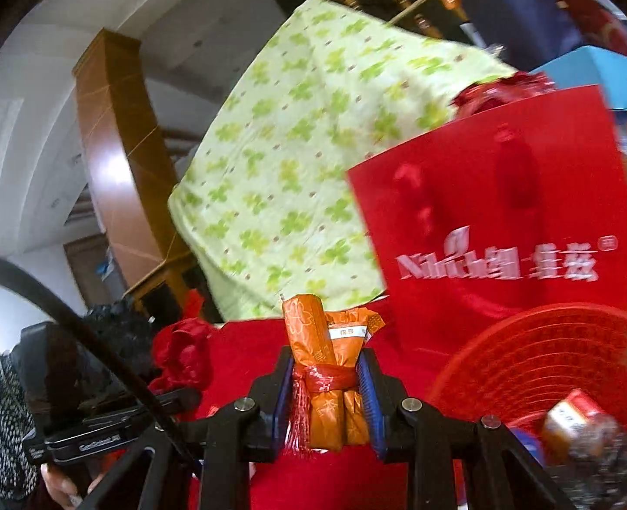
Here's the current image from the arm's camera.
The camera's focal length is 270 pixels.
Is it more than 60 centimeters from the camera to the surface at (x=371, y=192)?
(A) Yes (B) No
B
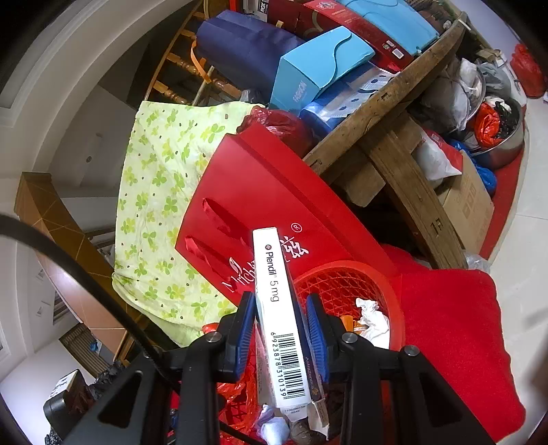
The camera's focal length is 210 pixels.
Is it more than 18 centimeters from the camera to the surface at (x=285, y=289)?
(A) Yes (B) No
B
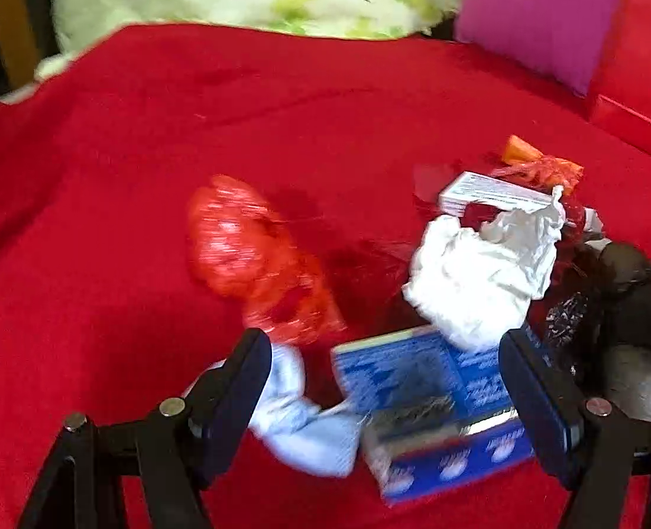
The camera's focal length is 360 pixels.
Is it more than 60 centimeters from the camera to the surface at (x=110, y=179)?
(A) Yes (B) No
B
